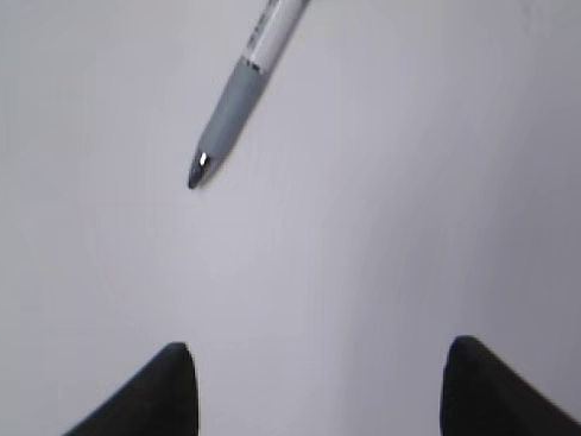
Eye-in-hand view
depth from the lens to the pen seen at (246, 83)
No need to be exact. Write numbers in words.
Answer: nine inches
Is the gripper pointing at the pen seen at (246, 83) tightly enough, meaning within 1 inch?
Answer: no
